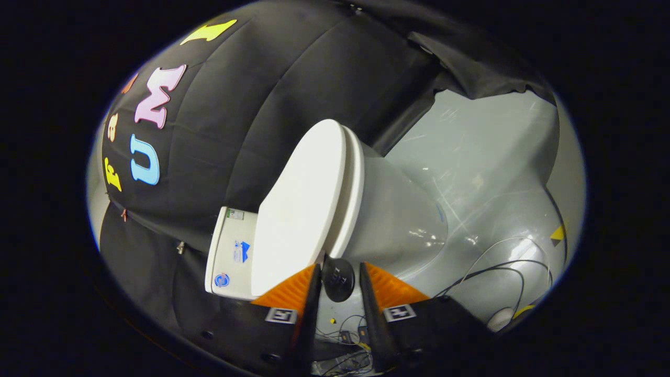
Q1. What is the depth value of the tank?
A1. 41.0 centimeters

